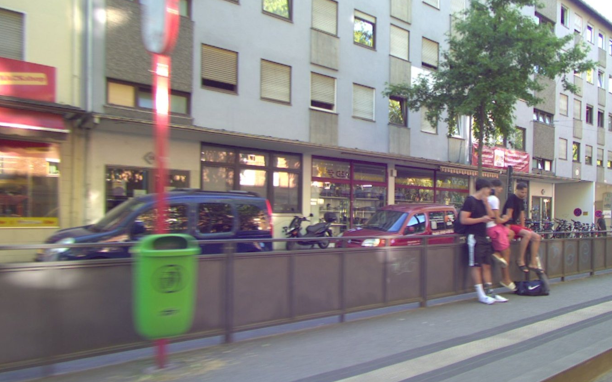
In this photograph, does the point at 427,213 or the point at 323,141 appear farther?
the point at 323,141

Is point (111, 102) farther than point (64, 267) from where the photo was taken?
Yes

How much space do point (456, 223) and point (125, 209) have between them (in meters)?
5.66

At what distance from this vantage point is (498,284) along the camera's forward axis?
22.5ft

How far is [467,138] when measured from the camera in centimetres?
2155

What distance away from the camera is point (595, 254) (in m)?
9.14

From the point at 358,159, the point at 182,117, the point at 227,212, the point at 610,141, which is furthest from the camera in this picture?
the point at 610,141

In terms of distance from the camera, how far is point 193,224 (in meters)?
8.51

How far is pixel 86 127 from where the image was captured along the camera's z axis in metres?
12.2

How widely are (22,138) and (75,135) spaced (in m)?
1.09

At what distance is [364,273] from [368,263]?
0.14 m

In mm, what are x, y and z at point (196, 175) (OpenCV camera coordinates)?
(-3220, -425, 13879)

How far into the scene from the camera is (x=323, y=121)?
1652cm

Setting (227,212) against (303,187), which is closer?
(227,212)

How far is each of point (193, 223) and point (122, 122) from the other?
3.34 m

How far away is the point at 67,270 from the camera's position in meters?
3.59

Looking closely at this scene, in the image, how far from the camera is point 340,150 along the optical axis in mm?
15485

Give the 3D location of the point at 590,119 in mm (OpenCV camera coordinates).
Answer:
(19657, -4789, 29740)

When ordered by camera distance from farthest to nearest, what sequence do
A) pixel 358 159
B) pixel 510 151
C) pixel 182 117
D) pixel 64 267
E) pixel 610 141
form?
pixel 610 141
pixel 510 151
pixel 358 159
pixel 182 117
pixel 64 267

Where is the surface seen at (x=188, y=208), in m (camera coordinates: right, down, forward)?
(-2.12, 0.31, 8.45)

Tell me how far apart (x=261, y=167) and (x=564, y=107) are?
22.2 meters

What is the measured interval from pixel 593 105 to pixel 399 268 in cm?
3207

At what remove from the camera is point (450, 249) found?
6.33m
